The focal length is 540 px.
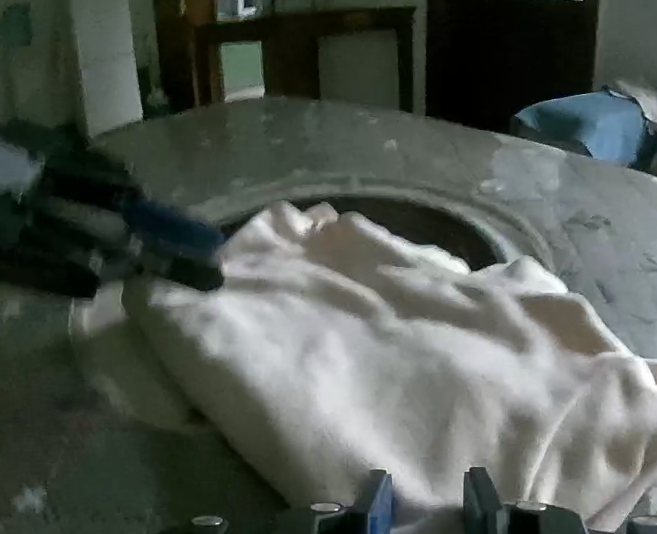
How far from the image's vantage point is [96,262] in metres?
0.21

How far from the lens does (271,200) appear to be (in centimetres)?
46.5

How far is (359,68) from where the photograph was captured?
279.7 cm

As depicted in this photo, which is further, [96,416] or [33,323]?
[33,323]

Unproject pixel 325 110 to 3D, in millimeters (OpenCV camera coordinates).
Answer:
(-10, -229, 774)

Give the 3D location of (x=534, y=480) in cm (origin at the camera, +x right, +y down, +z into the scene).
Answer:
(6.2, 6.4, 14.7)

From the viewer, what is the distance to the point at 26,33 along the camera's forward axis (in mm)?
3617

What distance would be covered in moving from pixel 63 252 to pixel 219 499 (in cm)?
11.7

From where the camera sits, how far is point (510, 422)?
180mm

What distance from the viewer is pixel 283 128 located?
700 millimetres

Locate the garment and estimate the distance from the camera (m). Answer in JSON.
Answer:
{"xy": [397, 358], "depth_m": 0.229}

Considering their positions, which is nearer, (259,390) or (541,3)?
(259,390)

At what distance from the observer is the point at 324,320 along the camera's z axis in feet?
0.88

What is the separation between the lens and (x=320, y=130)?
66.6 cm

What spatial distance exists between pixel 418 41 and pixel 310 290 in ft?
8.12

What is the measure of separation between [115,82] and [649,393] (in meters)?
4.45

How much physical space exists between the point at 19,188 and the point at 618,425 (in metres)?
0.27

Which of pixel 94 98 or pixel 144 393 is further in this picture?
pixel 94 98
